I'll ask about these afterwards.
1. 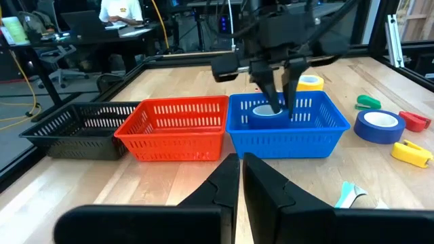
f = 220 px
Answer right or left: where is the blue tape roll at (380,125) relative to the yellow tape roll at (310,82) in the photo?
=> right
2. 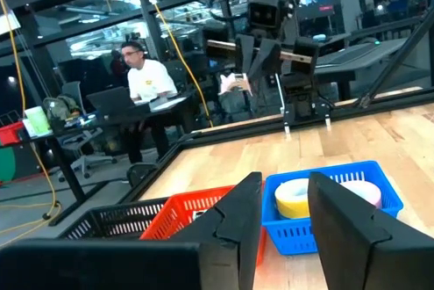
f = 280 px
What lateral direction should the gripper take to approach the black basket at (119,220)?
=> left
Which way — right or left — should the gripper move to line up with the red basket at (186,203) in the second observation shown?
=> left
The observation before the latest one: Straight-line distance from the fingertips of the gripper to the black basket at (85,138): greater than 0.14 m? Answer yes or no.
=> Yes.
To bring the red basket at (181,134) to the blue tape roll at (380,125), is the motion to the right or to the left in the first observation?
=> right
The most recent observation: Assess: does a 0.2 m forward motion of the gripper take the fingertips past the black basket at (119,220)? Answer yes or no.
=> No.
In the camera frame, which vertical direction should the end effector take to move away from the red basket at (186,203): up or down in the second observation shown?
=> up
